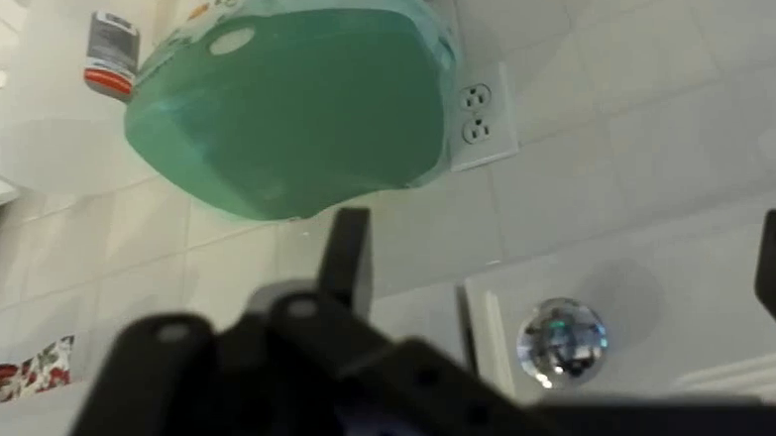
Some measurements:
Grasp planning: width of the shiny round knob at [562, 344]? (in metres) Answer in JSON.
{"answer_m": 0.028}

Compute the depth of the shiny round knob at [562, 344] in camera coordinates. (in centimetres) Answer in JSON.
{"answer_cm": 25.0}

